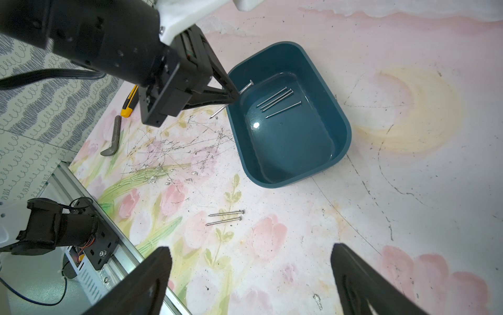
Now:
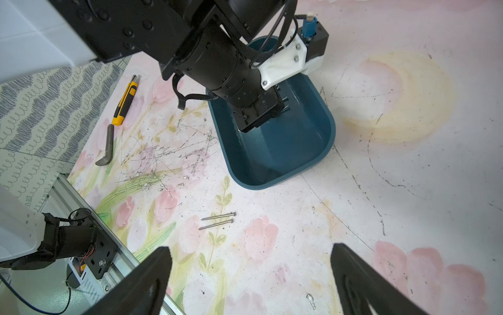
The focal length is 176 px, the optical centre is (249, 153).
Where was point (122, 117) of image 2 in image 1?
[131, 109]
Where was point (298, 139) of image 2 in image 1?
[309, 143]
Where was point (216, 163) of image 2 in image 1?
[226, 161]
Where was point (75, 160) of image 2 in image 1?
[77, 149]
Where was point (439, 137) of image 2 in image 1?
[447, 150]
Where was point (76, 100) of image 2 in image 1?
[85, 89]
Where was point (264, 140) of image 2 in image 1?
[276, 141]
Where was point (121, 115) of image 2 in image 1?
[130, 108]
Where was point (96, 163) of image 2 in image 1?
[101, 153]
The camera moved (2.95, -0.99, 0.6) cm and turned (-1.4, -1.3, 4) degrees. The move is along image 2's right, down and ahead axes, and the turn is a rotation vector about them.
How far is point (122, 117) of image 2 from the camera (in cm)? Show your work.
In image 1: (131, 109)
Lens distortion: small
Without the rotation = (131, 109) rotated by (1.4, 1.3, -4) degrees = (133, 113)
Parallax in x = 133 - 122 = 11 px
Pixels from centre = 133 - 249 = -116 px
Depth = (focal length * move right - pixels from centre * move ahead) / parallax = (176 * 2.95 - (-116) * 0.6) / 11 = (519.2 - (-69.6)) / 11 = 588.8 / 11 = 53.5 cm
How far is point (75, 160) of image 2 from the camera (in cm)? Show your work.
In image 1: (77, 149)
Lens distortion: small
Without the rotation = (77, 149) rotated by (1.4, 1.3, -4) degrees = (85, 156)
Parallax in x = 85 - 75 = 10 px
Pixels from centre = 85 - 249 = -164 px
Depth = (focal length * move right - pixels from centre * move ahead) / parallax = (176 * 2.95 - (-164) * 0.6) / 10 = (519.2 - (-98.4)) / 10 = 617.6 / 10 = 61.8 cm
